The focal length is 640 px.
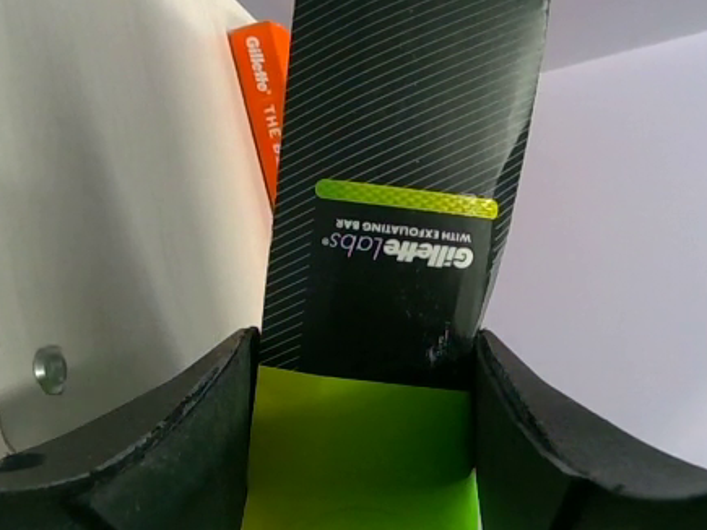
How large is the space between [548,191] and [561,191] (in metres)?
0.014

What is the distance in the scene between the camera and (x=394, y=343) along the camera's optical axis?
133 mm

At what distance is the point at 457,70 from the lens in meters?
0.129

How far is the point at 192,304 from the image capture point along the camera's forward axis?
240 millimetres

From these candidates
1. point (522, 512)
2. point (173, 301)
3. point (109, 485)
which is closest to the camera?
point (109, 485)

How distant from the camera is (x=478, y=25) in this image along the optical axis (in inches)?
5.07

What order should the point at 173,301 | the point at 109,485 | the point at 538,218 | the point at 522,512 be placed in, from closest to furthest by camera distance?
the point at 109,485, the point at 522,512, the point at 173,301, the point at 538,218

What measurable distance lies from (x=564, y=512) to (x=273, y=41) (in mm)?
312

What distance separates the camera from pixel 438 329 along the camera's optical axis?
133mm

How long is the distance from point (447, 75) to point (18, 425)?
122mm

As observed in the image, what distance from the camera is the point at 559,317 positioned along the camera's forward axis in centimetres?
69.8

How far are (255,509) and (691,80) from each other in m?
0.704

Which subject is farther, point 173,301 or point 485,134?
point 173,301

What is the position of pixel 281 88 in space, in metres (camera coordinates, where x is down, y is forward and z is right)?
(-0.092, 0.335, -0.037)

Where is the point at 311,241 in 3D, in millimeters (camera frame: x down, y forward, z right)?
(-5, 132, -9)

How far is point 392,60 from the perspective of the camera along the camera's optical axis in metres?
0.130

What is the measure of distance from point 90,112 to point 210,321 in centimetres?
8.8

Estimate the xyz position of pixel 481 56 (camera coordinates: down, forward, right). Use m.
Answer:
(-0.043, 0.129, 0.026)

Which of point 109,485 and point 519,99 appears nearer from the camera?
point 109,485

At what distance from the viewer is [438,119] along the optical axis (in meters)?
0.130

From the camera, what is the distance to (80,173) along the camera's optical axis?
0.629 feet

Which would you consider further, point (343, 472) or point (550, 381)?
point (550, 381)

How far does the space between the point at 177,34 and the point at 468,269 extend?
0.208 metres
